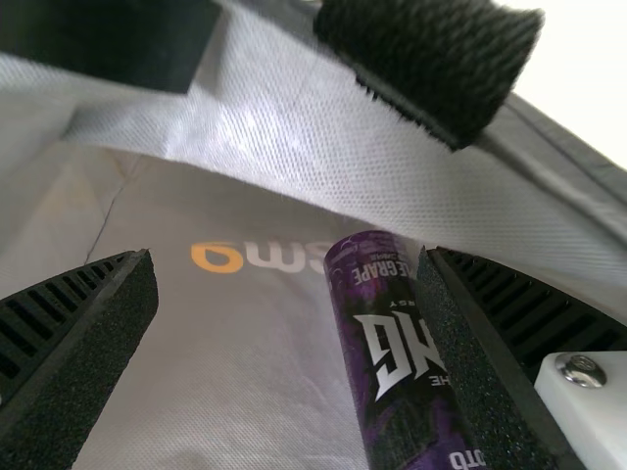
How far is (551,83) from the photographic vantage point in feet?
0.980

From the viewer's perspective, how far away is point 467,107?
0.062 meters

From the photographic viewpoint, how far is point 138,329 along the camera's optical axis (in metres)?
0.104

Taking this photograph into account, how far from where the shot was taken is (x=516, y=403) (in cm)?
6.1

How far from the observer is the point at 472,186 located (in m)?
0.090

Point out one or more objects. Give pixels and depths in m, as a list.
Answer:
- purple can (387, 343): 0.197 m

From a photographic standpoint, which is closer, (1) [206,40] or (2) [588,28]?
(1) [206,40]

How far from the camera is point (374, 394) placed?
0.617 ft

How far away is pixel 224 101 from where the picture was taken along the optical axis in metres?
0.100

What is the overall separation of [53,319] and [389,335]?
15.5 cm

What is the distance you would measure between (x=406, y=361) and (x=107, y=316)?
144mm

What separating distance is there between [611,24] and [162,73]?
0.953 feet

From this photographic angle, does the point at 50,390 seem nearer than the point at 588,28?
Yes

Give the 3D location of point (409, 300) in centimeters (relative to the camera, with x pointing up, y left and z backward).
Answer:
(-3.6, -5.2, -21.3)

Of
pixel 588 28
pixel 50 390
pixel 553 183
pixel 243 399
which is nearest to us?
pixel 50 390

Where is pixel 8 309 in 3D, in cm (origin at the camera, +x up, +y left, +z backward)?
(-1.6, 6.4, -8.0)

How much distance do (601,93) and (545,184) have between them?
0.263 metres

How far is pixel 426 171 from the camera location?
0.090 m
